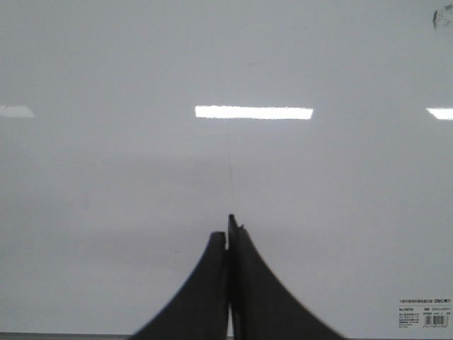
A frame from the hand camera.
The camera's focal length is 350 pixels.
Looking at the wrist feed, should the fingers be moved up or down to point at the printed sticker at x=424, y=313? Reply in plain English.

To face the printed sticker at x=424, y=313 head-on, the arm should shift in its camera frame down.

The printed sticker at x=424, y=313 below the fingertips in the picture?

Yes.

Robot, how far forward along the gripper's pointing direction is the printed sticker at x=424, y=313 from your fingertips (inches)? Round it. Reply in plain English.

Ignoring sideways offset, the printed sticker at x=424, y=313 is ahead of the fingertips along the approach axis by 6 inches.

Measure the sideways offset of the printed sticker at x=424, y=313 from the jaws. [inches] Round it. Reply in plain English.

The arm's lateral step to align the jaws with the printed sticker at x=424, y=313 is 7 inches to the right.

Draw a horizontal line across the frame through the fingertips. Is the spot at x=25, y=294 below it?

Yes.

